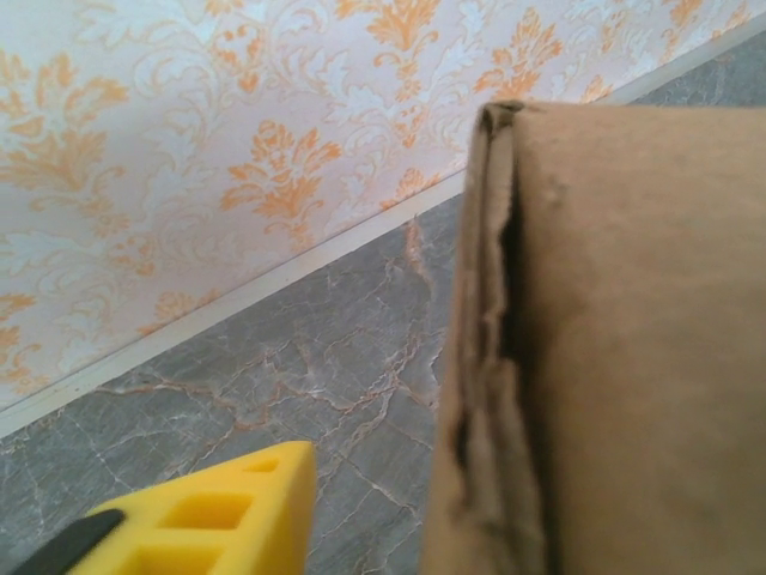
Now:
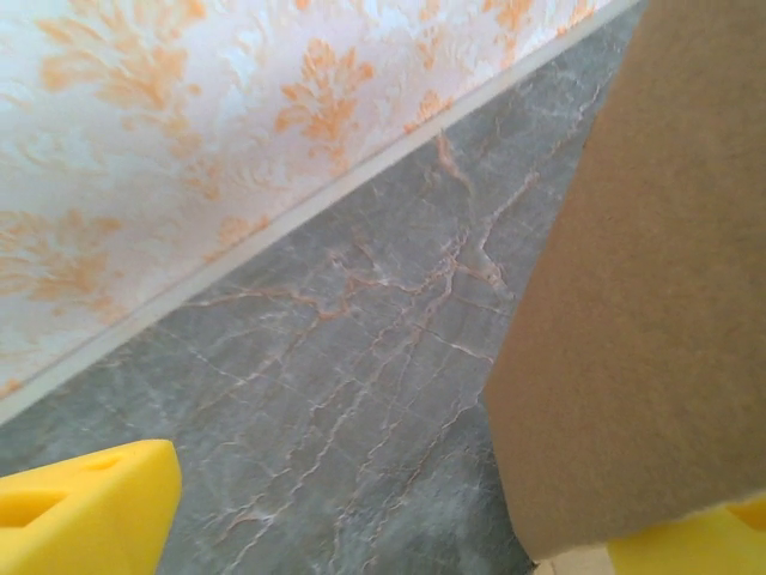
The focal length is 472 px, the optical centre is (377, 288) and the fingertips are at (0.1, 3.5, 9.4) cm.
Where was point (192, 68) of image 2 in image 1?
[112, 150]
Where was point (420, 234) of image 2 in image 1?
[366, 339]
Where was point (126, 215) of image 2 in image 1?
[40, 291]
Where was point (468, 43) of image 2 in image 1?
[457, 122]
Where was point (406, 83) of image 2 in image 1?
[381, 161]
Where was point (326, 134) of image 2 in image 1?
[284, 211]
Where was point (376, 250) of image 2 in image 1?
[314, 353]
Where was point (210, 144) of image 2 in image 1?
[140, 223]
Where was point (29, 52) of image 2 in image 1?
out of view
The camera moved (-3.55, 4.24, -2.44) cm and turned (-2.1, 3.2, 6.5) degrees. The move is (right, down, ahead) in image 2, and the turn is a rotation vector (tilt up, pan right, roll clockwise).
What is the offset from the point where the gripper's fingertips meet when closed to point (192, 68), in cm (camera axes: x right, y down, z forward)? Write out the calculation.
Match in image 1: (112, 150)
Lens distortion: small
Corrected for the turn = (112, 150) rotated by (2.1, -3.2, -6.5) degrees = (57, 160)
Disparity in x = 57 - 192 = -135 px
Pixels from centre = 57 - 377 = -320 px
Depth = (focal length · move right - pixels from centre · move ahead) / disparity = (472 · (-3.55) - (-320) · (-2.44)) / (-135) = (-1675.6 - 780.8) / (-135) = -2456.4 / (-135) = 18.2 cm
Right of the camera = (x - centre x) · depth / focal length = (192 - 377) · 18.2 / 472 = -7.1 cm
Down from the camera = (y - centre y) · depth / focal length = (68 - 288) · 18.2 / 472 = -8.5 cm
From the fingertips = (right, down, depth) - fingertips = (-7.1, -8.5, 18.2) - (0.1, 3.5, 9.4) = (-7.2, -12.0, 8.8) cm
Would closing now pinch that exact spot? no
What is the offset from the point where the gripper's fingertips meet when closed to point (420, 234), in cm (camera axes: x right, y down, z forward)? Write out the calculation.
Match in image 1: (366, 339)
Lens distortion: small
Corrected for the turn = (366, 339) rotated by (2.1, -3.2, -6.5) degrees = (345, 324)
Disparity in y = 324 - 234 = 90 px
Pixels from centre = 324 - 288 = 36 px
Depth = (focal length · move down - pixels from centre · move ahead) / disparity = (472 · 4.24 - 36 · (-2.44)) / 90 = (2001.28 - (-87.84)) / 90 = 2089.12 / 90 = 23.2 cm
Right of the camera = (x - centre x) · depth / focal length = (420 - 377) · 23.2 / 472 = 2.1 cm
Down from the camera = (y - centre y) · depth / focal length = (234 - 288) · 23.2 / 472 = -2.7 cm
From the fingertips = (right, down, depth) - fingertips = (2.1, -2.7, 23.2) - (0.1, 3.5, 9.4) = (2.0, -6.2, 13.8) cm
Would closing now pinch that exact spot? no
